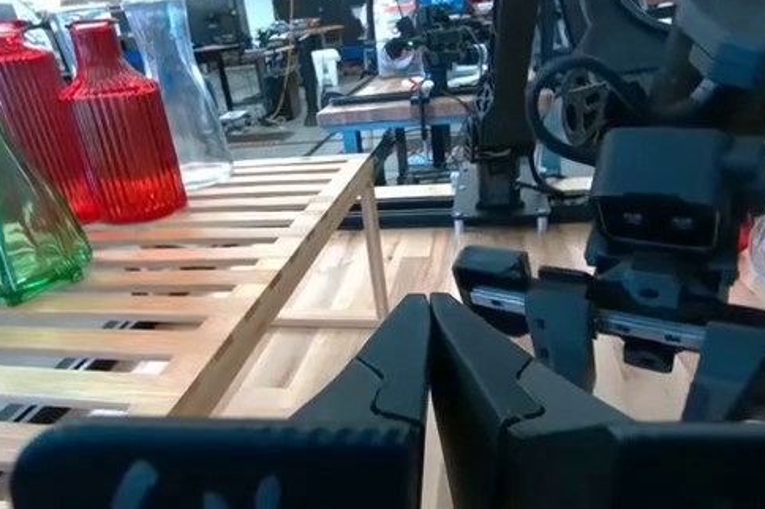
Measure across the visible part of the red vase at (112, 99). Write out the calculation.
True size ≈ 12.8 cm
Opposite edges: (86, 21), (153, 219)
Size in pixels = √((153 − 86)² + (219 − 21)²) = 209 px
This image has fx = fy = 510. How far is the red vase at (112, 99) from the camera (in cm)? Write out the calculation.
Distance = focal length × true size / size in pixels = 510 × 12.8 / 209 = 31.2 cm
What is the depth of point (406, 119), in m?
1.73
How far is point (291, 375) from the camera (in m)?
0.45
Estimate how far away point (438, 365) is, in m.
0.09
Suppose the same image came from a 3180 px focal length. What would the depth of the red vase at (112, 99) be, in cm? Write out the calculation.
Distance = focal length × true size / size in pixels = 3180 × 12.8 / 209 = 194.8 cm
